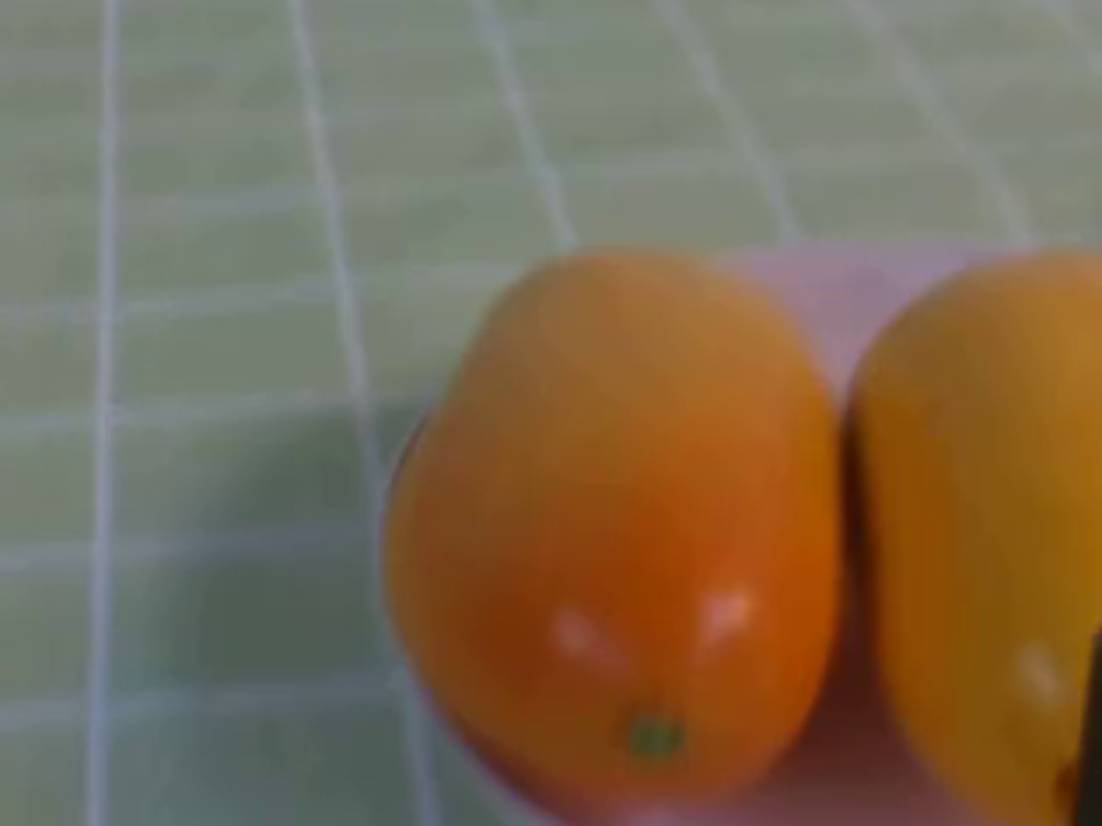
Input: how wide the deep orange fruit @ column 613, row 516 is? Use a full sentence.
Output: The span of the deep orange fruit @ column 613, row 516 from edge to edge is 6.4cm.
Input: What's the camera's distance to the deep orange fruit @ column 613, row 516? Use a full sentence.
Output: In this image, the depth of the deep orange fruit @ column 613, row 516 is roughly 27.4cm.
